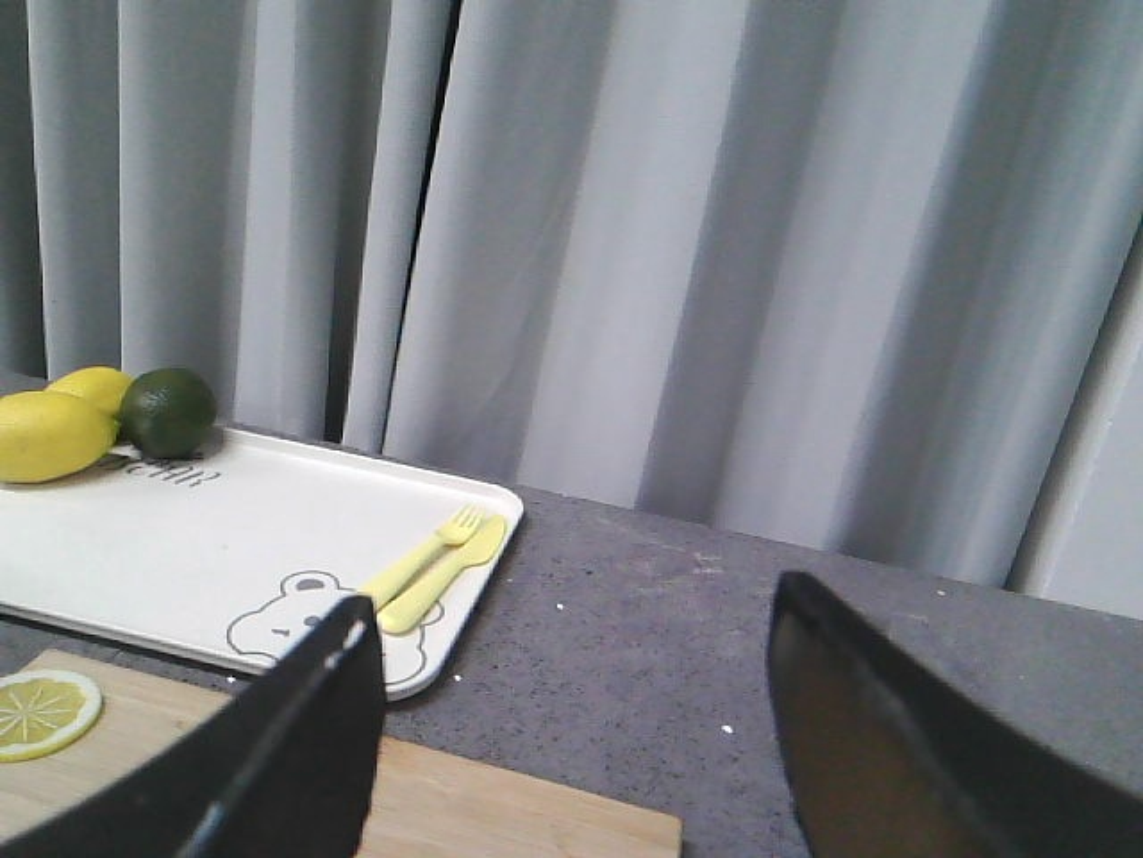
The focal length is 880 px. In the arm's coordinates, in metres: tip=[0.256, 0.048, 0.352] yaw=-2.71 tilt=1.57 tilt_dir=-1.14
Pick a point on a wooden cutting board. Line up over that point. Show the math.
Wooden cutting board: pixel (442, 805)
Where the gripper would land: below the image
Error right in the image ≈ -0.035 m
Error up in the image ≈ 0.204 m
Image right, in the arm's axes = (cos(yaw), sin(yaw)) = (cos(-2.71), sin(-2.71)) = (-0.908, -0.418)
Image up, in the arm's axes = (-sin(yaw), cos(yaw)) = (0.418, -0.908)
Move = error right × image right + error up × image up = -0.035 × (-0.908, -0.418) + 0.204 × (0.418, -0.908) = (0.117, -0.171) m
Goal = tip + move = (0.256, 0.048) + (0.117, -0.171) = (0.373, -0.123) m
Length of the move = √(0.117² + (-0.171)²) = 0.207 m
Lined up to begin with (within 0.02 m)? 0.207 ≥ 0.02, so no
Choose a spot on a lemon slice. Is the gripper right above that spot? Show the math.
Lemon slice: pixel (49, 706)
Where the gripper would land: below the image
Error right in the image ≈ -0.219 m
Error up in the image ≈ 0.231 m
Image right, in the arm's axes = (cos(yaw), sin(yaw)) = (cos(-2.71), sin(-2.71)) = (-0.908, -0.418)
Image up, in the arm's axes = (-sin(yaw), cos(yaw)) = (0.418, -0.908)
Move = error right × image right + error up × image up = -0.219 × (-0.908, -0.418) + 0.231 × (0.418, -0.908) = (0.295, -0.118) m
Goal = tip + move = (0.256, 0.048) + (0.295, -0.118) = (0.551, -0.070) m
Length of the move = √(0.295² + (-0.118)²) = 0.318 m
Lined up (within 0.02 m)? 0.318 ≥ 0.02, so no
